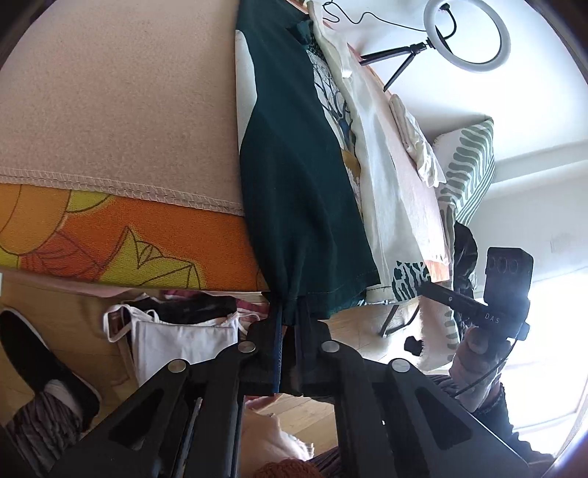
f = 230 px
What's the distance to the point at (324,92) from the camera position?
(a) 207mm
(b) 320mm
a
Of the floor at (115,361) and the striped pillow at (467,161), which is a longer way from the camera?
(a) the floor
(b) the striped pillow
b
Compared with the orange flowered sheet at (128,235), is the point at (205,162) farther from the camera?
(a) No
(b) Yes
b
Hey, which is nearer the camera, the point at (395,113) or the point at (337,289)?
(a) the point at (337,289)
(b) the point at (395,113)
a
